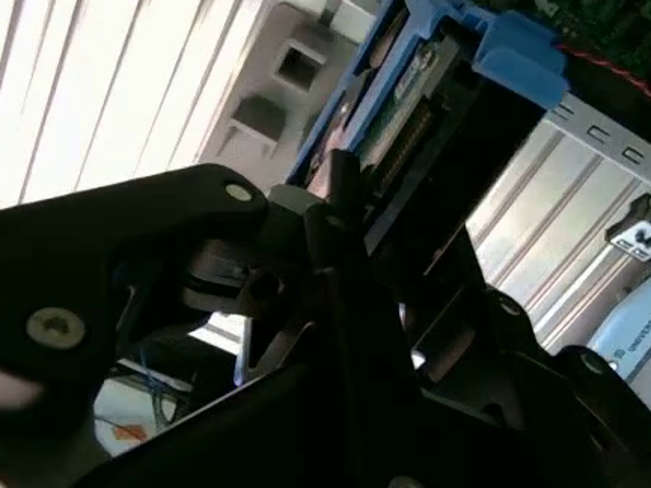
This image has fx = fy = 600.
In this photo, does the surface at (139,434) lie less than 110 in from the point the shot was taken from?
yes
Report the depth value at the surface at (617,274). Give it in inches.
20.3 in
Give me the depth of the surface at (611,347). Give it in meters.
0.506 m
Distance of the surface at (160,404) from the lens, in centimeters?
147.3 cm
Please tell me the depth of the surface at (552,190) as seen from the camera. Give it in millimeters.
479 mm
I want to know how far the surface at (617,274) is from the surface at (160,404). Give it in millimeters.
1222 mm
